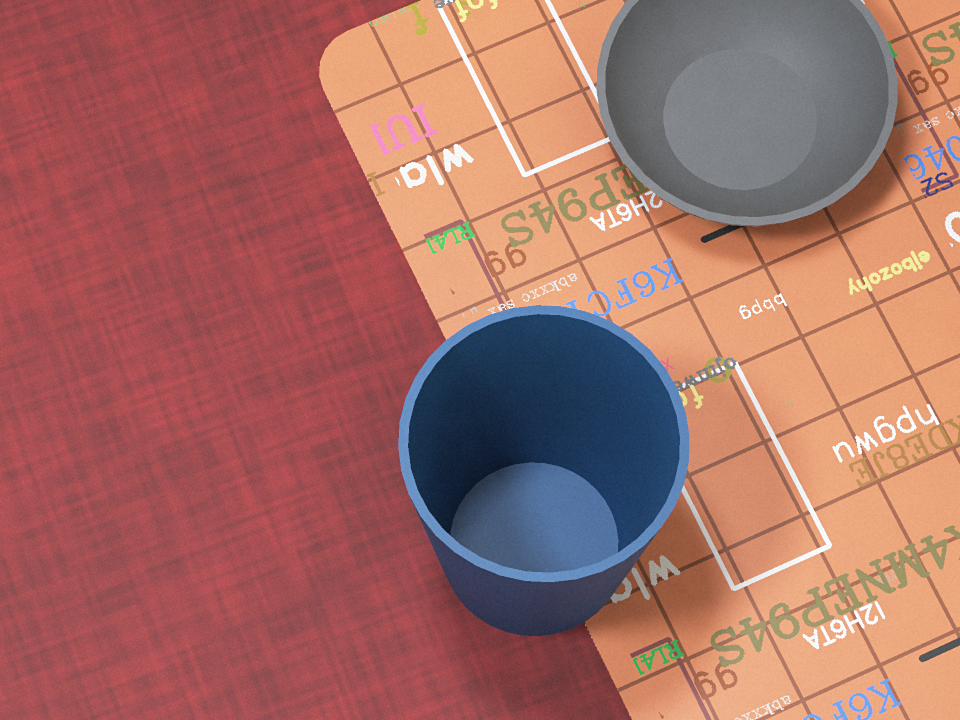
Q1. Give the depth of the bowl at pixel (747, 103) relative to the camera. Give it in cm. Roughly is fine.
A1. 123 cm.

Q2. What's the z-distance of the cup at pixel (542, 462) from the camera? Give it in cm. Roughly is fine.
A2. 119 cm.

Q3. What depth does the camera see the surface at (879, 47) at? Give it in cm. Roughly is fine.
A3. 121 cm.

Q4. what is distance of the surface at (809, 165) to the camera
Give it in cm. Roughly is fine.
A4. 122 cm.

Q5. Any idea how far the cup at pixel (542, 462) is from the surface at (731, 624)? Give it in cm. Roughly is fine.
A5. 8 cm.

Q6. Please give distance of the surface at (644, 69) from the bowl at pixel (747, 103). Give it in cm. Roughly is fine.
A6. 4 cm.

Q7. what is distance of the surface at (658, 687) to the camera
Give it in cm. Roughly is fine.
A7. 117 cm.

